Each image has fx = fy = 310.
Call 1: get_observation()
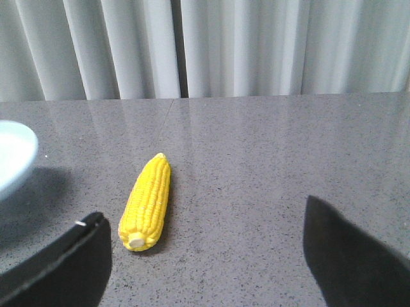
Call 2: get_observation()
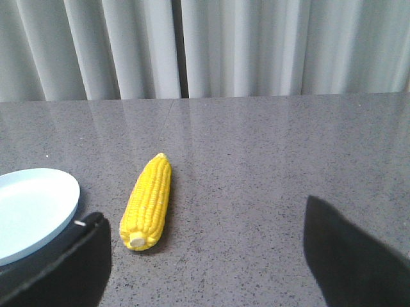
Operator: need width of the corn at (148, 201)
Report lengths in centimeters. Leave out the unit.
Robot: 5
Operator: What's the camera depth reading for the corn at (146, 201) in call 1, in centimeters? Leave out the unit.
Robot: 37
